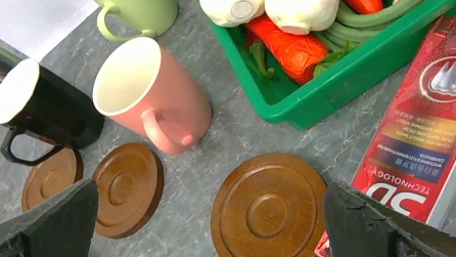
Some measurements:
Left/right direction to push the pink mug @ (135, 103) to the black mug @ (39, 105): left.
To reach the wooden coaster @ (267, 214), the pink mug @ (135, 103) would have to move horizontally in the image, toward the right.
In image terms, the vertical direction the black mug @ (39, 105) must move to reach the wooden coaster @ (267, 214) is down.
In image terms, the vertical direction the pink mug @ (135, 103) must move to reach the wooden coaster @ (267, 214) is down.
